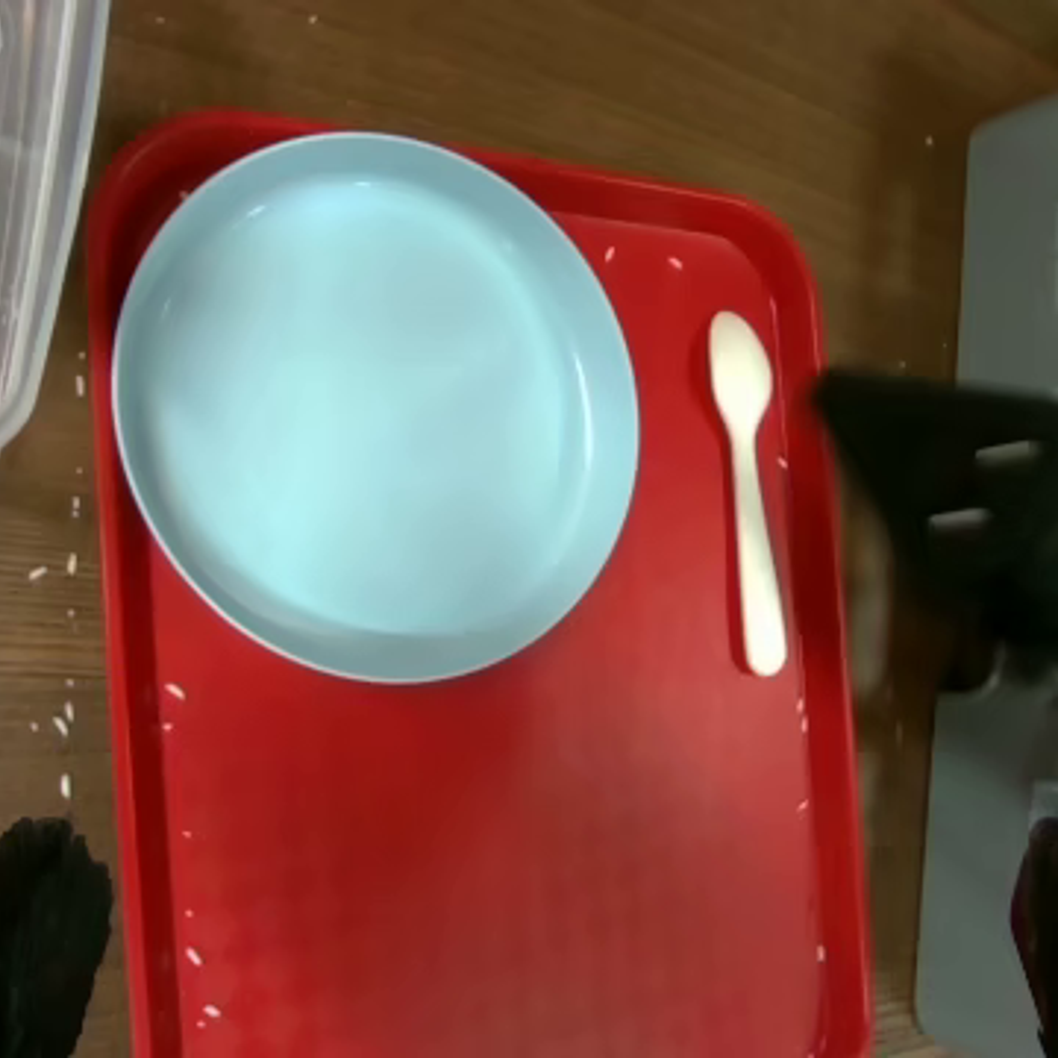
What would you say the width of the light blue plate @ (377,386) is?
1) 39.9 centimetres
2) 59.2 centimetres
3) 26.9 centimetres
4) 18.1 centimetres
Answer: 4
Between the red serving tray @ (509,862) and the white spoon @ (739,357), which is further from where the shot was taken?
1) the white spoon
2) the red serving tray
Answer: 1
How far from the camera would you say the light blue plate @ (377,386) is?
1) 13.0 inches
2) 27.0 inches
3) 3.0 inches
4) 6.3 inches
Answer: 1
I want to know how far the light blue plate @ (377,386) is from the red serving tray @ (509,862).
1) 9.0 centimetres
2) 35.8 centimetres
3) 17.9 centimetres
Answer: 3
